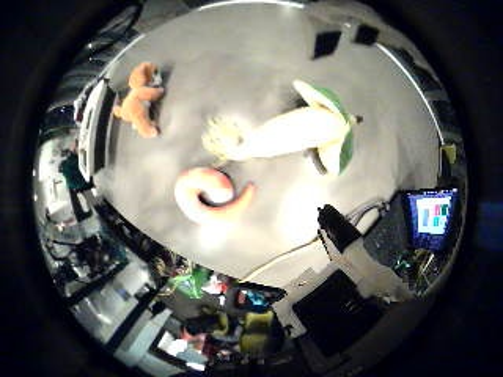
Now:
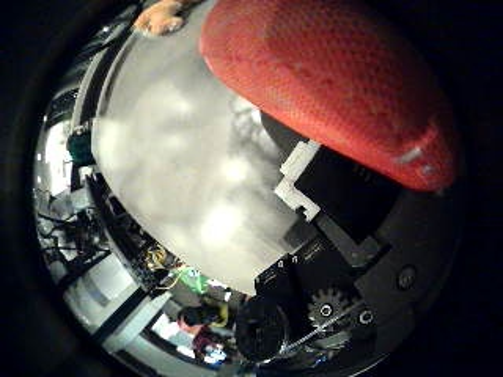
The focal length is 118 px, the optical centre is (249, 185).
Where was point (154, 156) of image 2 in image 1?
[165, 208]
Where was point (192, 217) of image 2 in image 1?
[184, 232]
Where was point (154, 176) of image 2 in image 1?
[166, 216]
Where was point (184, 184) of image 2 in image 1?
[180, 220]
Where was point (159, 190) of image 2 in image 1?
[169, 222]
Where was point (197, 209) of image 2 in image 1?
[186, 229]
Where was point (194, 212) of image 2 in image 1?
[185, 230]
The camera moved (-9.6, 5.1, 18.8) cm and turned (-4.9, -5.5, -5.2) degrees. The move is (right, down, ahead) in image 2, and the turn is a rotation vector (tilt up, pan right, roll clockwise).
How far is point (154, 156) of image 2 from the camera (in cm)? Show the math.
Match in image 1: (165, 208)
Lens distortion: too large to triangulate
Depth by eye ≈ 10.9 cm
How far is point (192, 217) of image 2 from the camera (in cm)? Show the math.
Match in image 1: (184, 232)
Lens distortion: too large to triangulate
Depth by eye ≈ 11.7 cm
